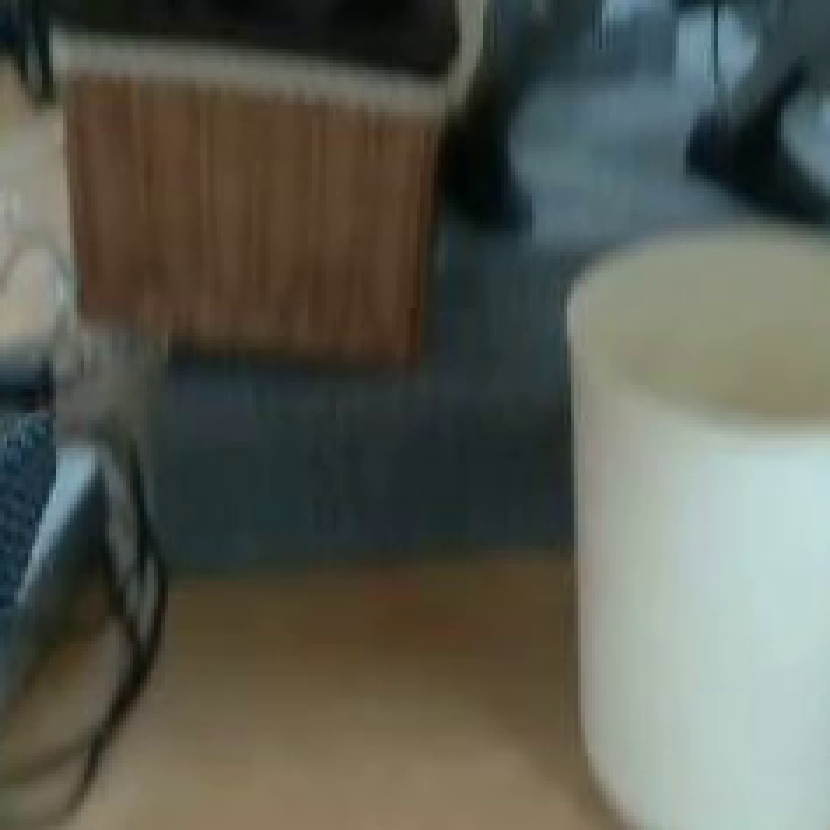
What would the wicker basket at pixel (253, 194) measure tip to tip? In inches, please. 11.4 inches.
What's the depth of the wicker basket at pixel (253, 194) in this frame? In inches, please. 35.9 inches.
